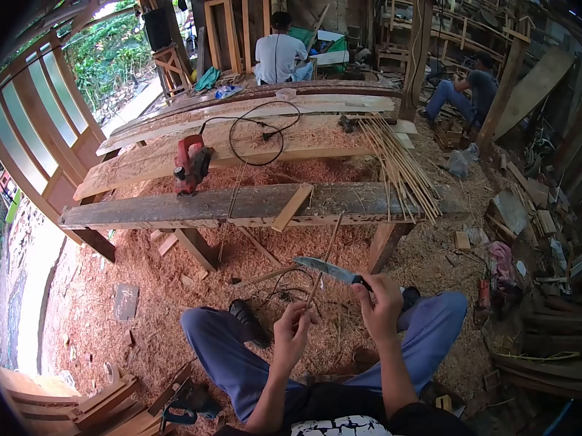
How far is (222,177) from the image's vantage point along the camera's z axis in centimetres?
132.3

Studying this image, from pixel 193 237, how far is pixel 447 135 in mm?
2148

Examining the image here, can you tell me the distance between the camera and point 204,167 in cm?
78.5

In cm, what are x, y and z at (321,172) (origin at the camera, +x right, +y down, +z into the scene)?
(17.7, -27.0, 130.6)

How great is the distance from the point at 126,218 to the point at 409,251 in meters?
1.372

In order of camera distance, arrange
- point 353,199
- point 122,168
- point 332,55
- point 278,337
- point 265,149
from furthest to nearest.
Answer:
point 332,55 → point 122,168 → point 265,149 → point 353,199 → point 278,337

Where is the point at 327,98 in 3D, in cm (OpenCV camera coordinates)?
(18.2, -61.9, 102.9)

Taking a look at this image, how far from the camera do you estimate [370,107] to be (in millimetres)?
986

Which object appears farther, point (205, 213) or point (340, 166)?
point (340, 166)

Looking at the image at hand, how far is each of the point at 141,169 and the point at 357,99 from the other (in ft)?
3.812

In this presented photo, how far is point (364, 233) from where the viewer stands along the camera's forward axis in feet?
3.558

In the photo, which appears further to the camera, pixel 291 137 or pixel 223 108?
pixel 223 108

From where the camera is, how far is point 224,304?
104.1cm

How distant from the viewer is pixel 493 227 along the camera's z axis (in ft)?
3.523

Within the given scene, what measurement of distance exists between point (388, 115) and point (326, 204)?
71.57 inches

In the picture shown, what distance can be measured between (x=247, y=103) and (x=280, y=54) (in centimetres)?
76.0

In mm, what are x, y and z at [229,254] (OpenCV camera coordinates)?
(-323, 190, 1125)

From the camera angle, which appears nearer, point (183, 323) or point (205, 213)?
point (183, 323)

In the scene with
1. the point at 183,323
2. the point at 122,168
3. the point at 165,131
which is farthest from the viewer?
the point at 165,131

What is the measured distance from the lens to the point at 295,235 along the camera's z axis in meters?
1.109

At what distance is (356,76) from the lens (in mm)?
2076

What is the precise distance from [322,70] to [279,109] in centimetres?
200.1

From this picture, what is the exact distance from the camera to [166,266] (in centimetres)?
118.1
